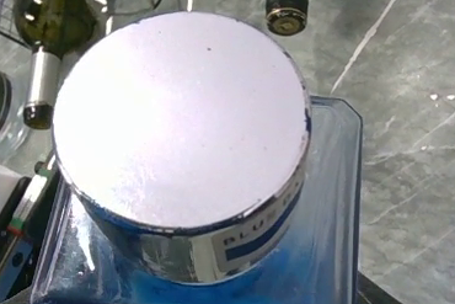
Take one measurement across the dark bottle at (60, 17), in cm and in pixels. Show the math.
Actual size: about 7.5 cm
Endpoints: (15, 22), (92, 15)
Apparent size = sqrt((92 - 15)^2 + (22 - 15)^2) = 77 px
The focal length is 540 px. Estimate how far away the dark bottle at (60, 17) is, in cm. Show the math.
Depth = focal length * actual size / apparent size = 540 * 7.5 / 77 = 52.6 cm
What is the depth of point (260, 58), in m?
0.087
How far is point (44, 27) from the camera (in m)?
0.519
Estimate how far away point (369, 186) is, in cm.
36.3
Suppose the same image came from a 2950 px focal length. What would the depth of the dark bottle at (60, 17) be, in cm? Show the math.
Depth = focal length * actual size / apparent size = 2950 * 7.5 / 77 = 287.3 cm
